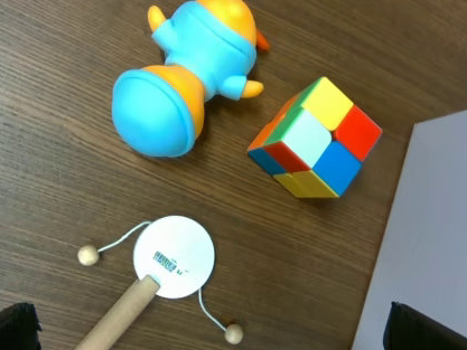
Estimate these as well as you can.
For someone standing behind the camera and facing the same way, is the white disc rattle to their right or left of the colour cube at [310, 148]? left
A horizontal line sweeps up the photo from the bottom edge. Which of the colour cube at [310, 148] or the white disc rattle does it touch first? the white disc rattle
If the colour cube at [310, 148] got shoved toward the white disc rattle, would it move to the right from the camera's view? no
